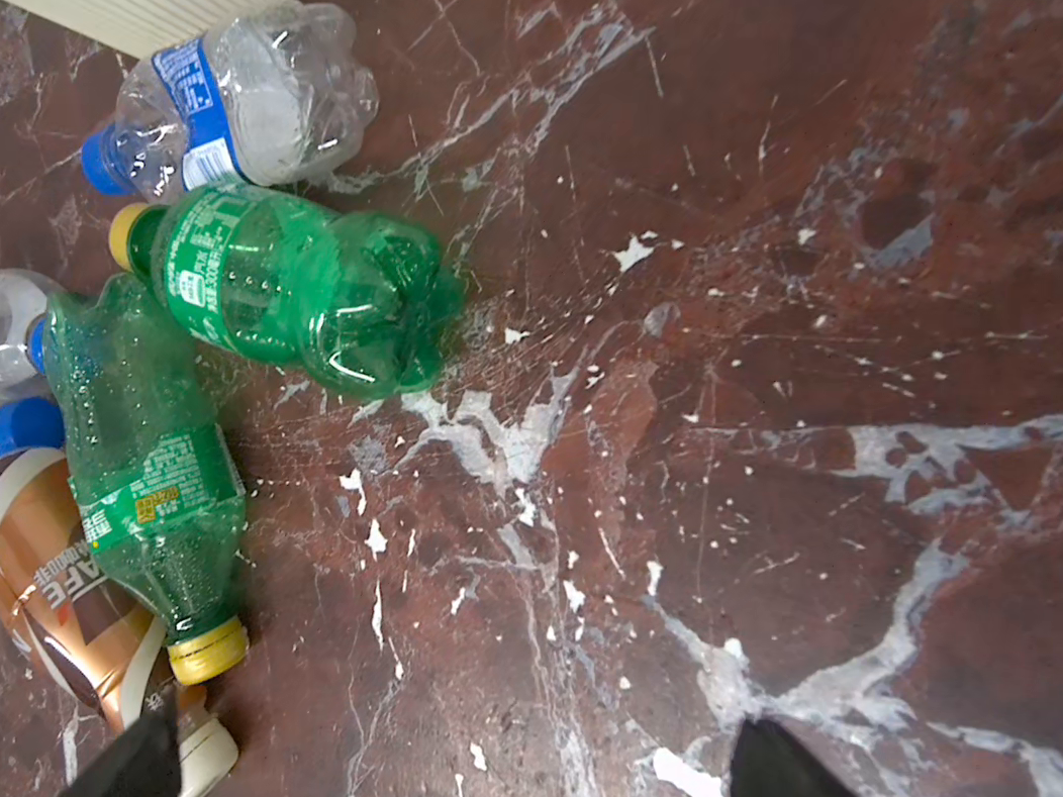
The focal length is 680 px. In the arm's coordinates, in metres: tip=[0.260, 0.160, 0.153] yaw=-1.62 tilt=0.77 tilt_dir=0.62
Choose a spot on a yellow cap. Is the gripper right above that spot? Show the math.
Yellow cap: pixel (204, 655)
Where the gripper would land: (670, 572)
Error right in the picture: about -0.179 m
Error up in the picture: about -0.042 m
Picture right, in the arm's axes = (cos(yaw), sin(yaw)) = (cos(-1.62), sin(-1.62)) = (-0.049, -0.999)
Picture up, in the arm's axes = (-sin(yaw), cos(yaw)) = (0.999, -0.049)
Move = error right * picture right + error up * picture up = -0.179 * (-0.049, -0.999) + (-0.042) * (0.999, -0.049) = (-0.033, 0.181) m
New position = tip + move = (0.260, 0.160) + (-0.033, 0.181) = (0.227, 0.341) m
Distance to move = sqrt((-0.033)^2 + 0.181^2) = 0.184 m
Lined up (within 0.02 m)? 0.184 >= 0.02, so no
